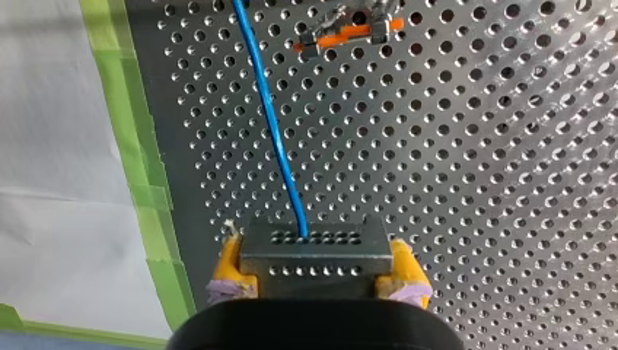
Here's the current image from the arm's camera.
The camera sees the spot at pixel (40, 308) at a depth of 22.5in.
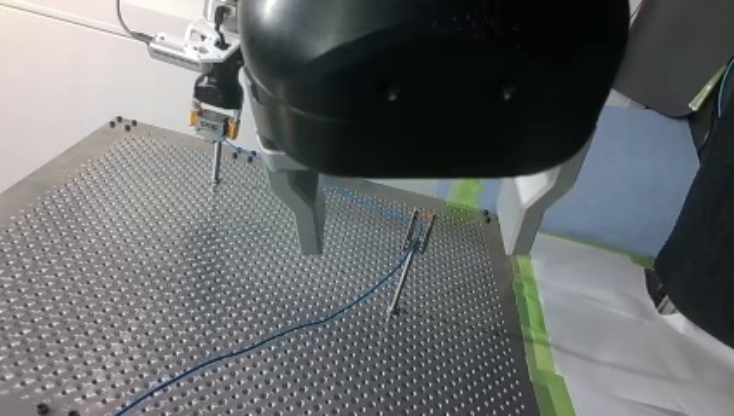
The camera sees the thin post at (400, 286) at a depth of 29.0in.
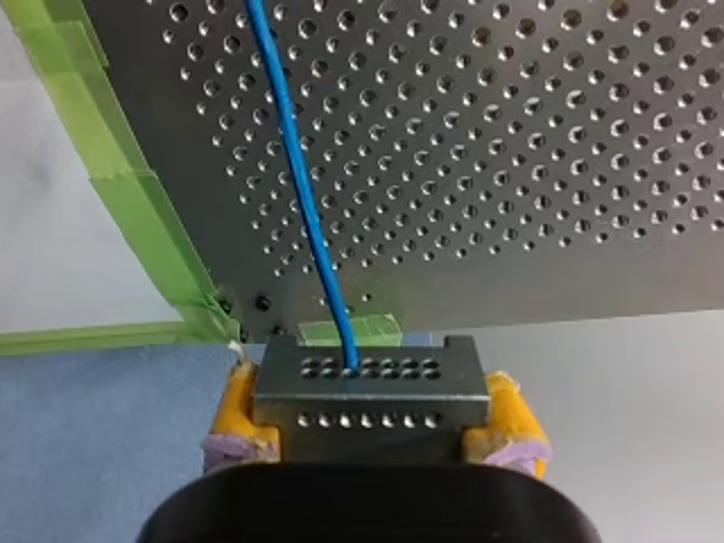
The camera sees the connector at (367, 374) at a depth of 4.8in.
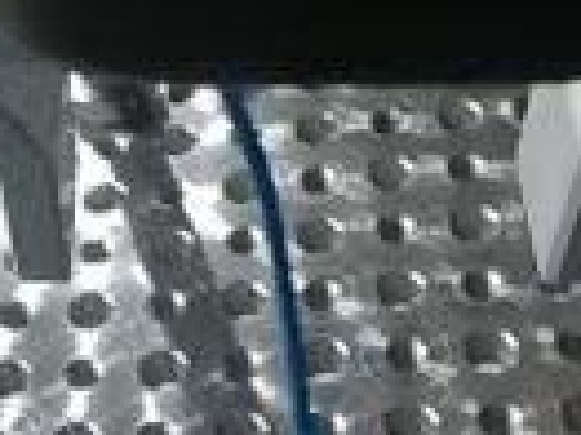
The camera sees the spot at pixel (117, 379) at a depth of 9.2in.
